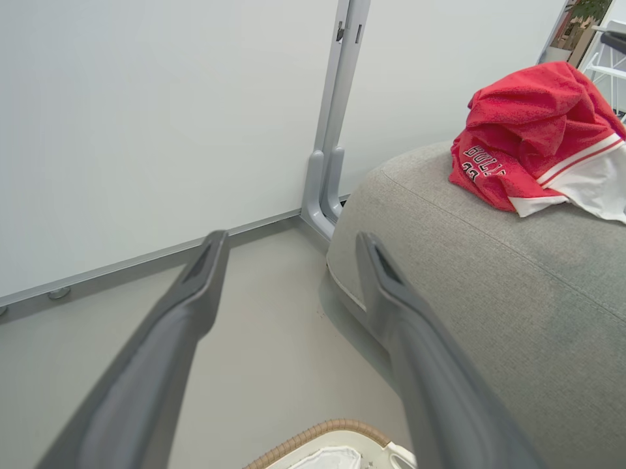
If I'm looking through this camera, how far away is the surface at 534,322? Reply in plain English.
Relative to the camera, the surface at 534,322 sits at a depth of 35.0cm.
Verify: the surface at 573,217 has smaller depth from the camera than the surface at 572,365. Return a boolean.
false
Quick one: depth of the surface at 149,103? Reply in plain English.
The surface at 149,103 lies at roughly 43.8cm from the camera.
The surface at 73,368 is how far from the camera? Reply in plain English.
The range from the camera to the surface at 73,368 is 45.7cm.
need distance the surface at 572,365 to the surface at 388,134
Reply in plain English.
The straight-line distance between the surface at 572,365 and the surface at 388,134 is 65.5cm.
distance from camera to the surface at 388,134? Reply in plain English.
By my estimate, the surface at 388,134 is 85.0cm from the camera.
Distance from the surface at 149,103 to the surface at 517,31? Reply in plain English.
The surface at 517,31 and the surface at 149,103 are 107.0cm apart.
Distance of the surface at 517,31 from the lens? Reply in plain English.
The depth of the surface at 517,31 is 94.8cm.
